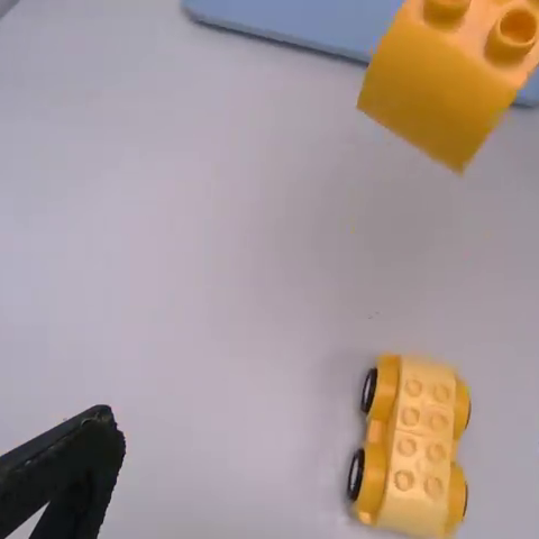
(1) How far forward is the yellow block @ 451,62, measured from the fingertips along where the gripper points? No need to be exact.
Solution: Roughly 0.03 m ahead of the tips.
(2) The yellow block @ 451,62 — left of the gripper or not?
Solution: no
